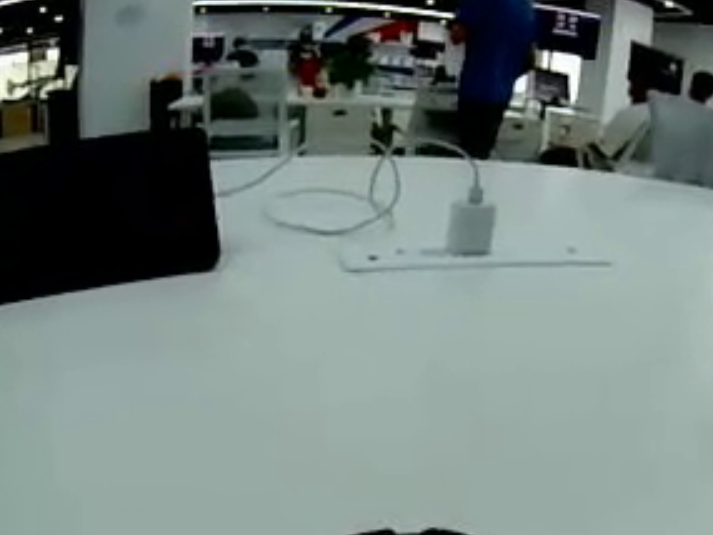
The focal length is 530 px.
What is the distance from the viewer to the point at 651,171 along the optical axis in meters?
1.399

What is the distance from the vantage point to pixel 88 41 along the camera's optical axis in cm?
461.8

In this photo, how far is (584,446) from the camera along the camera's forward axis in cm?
24.9

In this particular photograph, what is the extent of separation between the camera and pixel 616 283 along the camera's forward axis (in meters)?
0.473

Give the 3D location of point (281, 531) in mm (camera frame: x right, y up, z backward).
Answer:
(-33, -106, -198)

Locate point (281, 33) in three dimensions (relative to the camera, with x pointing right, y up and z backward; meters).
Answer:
(-0.959, 2.823, -5.975)

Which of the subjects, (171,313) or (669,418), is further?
(171,313)

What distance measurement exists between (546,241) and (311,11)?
6218 mm

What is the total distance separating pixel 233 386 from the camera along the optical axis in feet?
0.976

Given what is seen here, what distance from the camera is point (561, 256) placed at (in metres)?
0.531

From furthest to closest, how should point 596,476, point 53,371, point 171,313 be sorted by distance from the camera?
point 171,313, point 53,371, point 596,476

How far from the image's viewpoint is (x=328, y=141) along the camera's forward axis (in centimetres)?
335.5

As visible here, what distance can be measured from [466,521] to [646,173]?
4.969 feet

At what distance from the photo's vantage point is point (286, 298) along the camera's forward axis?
1.348 feet

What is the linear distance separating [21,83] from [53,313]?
6.146m

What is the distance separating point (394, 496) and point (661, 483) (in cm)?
13.7

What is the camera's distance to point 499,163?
1.084m

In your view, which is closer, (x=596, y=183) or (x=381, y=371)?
(x=381, y=371)

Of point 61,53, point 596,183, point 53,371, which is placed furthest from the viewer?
point 61,53

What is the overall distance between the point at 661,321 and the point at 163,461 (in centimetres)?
39.2

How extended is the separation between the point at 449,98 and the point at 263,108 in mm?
1176

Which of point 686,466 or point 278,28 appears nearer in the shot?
point 686,466

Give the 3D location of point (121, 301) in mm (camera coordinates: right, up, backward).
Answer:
(-189, -22, -399)
